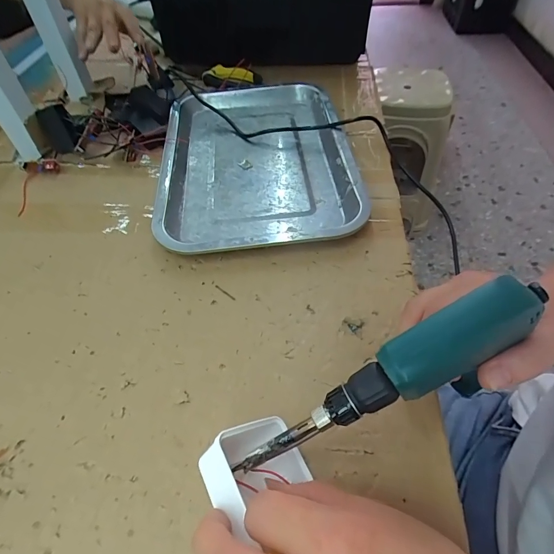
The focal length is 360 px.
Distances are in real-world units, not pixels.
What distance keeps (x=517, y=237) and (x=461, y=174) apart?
0.458 meters

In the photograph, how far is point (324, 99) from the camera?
1.577 ft

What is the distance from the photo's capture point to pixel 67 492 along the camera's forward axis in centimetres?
22.5

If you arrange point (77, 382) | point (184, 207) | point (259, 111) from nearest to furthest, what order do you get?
point (77, 382)
point (184, 207)
point (259, 111)

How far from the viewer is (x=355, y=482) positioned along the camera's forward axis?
22.0cm

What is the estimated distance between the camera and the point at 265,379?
0.867 feet

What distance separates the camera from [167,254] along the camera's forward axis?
34.3cm

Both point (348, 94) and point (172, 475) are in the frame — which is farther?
point (348, 94)

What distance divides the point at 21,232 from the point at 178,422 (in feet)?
0.892

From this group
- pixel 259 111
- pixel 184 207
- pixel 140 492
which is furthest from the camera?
pixel 259 111

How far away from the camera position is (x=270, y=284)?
317 millimetres

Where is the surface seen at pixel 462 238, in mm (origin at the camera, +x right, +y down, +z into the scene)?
(751, -156, 1448)

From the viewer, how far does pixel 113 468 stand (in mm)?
232

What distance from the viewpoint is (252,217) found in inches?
14.51

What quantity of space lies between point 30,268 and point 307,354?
0.895ft

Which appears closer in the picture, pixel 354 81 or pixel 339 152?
pixel 339 152

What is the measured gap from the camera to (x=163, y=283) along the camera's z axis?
322mm

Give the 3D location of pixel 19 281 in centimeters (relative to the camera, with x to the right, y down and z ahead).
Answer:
(-23.8, 0.4, 33.0)

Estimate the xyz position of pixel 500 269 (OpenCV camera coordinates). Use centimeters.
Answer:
(84.6, -2.8, 135.5)

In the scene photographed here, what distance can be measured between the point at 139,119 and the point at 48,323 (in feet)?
0.995

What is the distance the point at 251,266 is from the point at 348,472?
7.13 inches

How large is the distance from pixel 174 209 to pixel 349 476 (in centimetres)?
28.4
